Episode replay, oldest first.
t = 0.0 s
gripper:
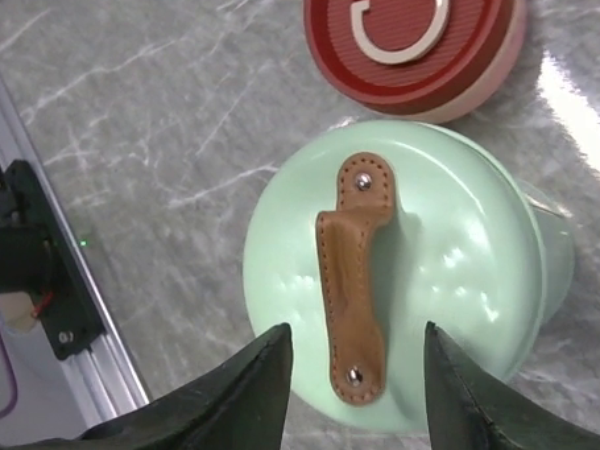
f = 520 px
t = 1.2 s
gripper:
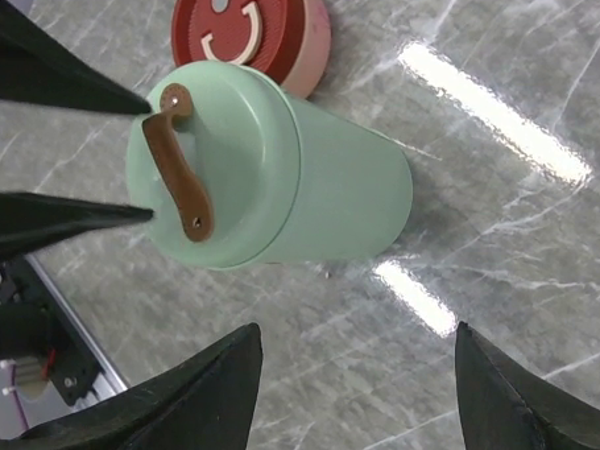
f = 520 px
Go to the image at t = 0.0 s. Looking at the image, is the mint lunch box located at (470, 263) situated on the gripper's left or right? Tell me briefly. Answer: Right, that's it.
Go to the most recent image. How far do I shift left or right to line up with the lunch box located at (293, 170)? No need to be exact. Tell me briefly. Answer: Approximately 0.03 metres to the left.
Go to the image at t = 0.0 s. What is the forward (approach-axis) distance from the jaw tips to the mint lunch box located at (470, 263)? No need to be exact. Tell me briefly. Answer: Roughly 0.02 metres ahead of the tips.
